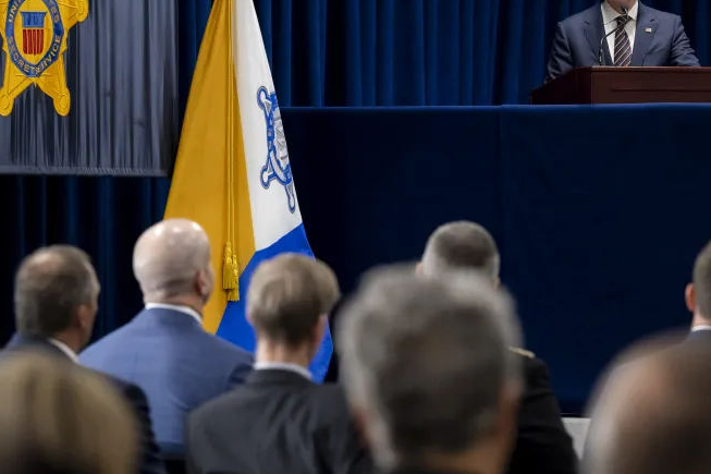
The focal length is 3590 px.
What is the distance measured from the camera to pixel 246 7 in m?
13.6

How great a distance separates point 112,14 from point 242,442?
7.20 m

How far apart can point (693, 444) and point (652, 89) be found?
33.6 ft

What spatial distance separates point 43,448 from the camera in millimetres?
3439

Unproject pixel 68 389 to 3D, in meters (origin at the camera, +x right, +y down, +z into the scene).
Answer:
(-0.30, 0.16, 3.74)

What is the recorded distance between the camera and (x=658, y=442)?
8.07ft

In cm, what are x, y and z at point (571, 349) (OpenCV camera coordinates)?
(78, 41, 1301)

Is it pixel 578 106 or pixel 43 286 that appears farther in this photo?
pixel 578 106

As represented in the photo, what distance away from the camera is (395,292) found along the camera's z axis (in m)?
3.60

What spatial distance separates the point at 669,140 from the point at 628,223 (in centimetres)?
40

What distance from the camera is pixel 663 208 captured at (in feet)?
41.5

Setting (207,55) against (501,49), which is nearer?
(207,55)

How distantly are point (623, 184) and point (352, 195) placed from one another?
4.26 ft

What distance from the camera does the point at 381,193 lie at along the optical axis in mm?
13422

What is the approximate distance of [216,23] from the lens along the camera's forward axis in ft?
44.8

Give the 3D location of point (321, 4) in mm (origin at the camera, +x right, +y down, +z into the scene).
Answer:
(-153, -1050, 16233)

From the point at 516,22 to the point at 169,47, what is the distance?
4749 millimetres

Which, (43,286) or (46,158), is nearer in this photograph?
(43,286)

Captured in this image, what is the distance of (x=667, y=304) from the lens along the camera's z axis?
500 inches

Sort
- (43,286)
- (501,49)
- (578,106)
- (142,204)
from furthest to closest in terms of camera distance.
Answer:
(501,49), (142,204), (578,106), (43,286)

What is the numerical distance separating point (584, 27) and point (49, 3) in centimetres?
299

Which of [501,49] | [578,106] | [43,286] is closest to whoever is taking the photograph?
[43,286]

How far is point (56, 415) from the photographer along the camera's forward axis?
12.2 ft
